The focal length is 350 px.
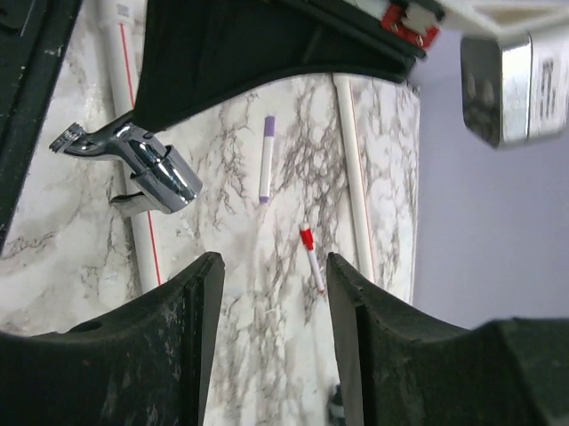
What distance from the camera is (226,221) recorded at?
1.420 feet

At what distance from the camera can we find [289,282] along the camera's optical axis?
502 mm

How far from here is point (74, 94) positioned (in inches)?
12.72

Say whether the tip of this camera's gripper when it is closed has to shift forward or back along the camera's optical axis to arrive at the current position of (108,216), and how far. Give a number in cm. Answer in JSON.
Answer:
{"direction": "forward", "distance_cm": 18.8}

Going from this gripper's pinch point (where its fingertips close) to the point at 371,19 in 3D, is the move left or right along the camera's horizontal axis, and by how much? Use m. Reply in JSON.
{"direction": "right", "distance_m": 0.034}

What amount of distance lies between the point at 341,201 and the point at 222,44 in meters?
0.48

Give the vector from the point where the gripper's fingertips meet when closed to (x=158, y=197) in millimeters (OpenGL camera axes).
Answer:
(-64, 29, -41)

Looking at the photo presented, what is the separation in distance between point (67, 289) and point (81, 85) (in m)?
0.19

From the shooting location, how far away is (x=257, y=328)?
17.93 inches

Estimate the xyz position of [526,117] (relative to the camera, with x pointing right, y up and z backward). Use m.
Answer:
(0.085, 0.035, -0.122)

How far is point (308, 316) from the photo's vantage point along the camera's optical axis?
0.52 meters

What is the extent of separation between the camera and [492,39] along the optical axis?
11.4 centimetres

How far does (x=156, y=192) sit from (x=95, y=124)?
0.20 m

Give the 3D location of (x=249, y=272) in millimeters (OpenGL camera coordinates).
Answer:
(-49, -73, -452)

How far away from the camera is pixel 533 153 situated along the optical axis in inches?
26.31

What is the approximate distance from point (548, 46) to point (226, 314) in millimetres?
391

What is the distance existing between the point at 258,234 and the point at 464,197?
507 mm

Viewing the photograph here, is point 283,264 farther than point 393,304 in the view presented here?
Yes

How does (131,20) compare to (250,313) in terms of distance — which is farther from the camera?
(250,313)

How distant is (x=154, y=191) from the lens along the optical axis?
0.616 feet

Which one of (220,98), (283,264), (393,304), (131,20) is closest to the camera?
(393,304)

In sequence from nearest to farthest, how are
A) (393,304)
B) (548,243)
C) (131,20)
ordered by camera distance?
1. (393,304)
2. (131,20)
3. (548,243)

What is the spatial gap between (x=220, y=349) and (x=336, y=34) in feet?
1.25

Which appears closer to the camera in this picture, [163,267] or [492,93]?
[492,93]

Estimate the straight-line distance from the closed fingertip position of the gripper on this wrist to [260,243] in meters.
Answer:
0.32

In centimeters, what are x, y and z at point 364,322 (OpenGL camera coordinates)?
(1.7, -2.4, -7.7)

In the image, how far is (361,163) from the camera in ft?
2.13
